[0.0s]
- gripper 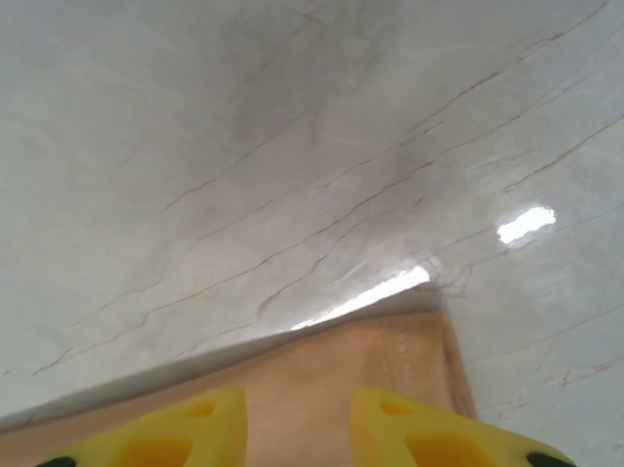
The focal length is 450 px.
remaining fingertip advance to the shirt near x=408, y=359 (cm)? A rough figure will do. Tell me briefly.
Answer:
Approximately 3 centimetres.
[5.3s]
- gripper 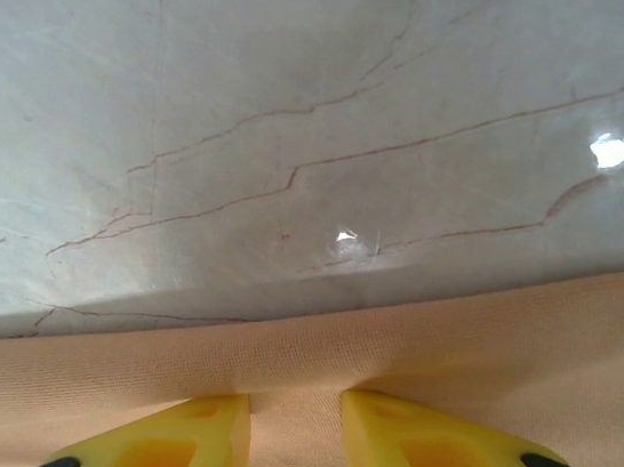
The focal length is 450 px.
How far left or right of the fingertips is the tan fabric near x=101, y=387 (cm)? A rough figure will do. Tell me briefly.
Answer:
About 4 centimetres left, I think.
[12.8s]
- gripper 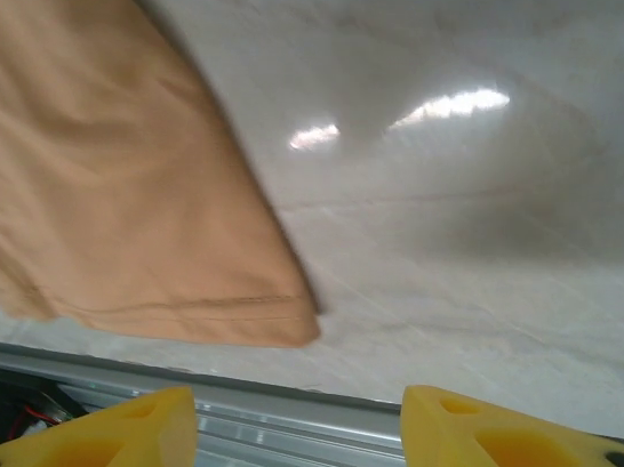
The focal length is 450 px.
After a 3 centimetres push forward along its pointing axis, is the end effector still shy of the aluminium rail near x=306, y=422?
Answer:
Yes.
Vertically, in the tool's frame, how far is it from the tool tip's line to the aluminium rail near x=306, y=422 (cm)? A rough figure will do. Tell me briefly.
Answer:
Just 10 centimetres down.
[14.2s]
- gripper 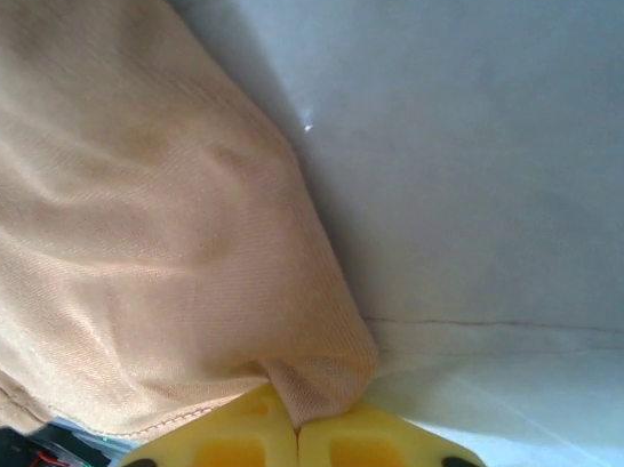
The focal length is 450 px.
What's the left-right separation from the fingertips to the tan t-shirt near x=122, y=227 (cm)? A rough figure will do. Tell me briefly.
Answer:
That's 3 centimetres left.
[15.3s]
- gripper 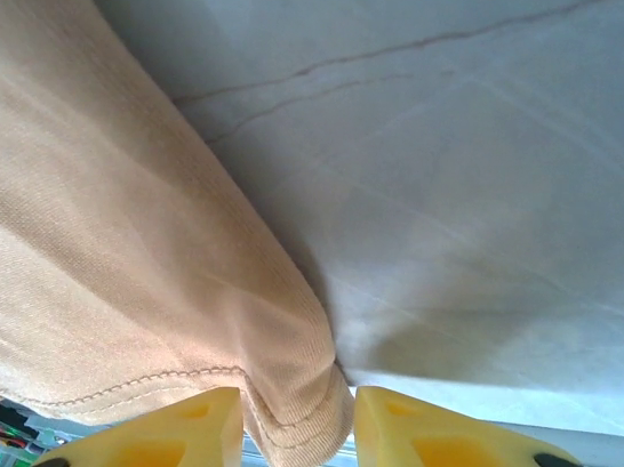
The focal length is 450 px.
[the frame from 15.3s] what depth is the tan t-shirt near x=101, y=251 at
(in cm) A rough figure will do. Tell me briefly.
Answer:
About 8 centimetres.
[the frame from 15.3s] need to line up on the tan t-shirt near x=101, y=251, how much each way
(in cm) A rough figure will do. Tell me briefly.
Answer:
That's 3 centimetres left and 4 centimetres up.
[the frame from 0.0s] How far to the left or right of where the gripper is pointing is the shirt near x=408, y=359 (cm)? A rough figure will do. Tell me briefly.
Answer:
Roughly 3 centimetres right.
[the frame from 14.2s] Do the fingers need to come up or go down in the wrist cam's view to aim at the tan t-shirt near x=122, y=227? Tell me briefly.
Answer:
Up, as the camera sees it.
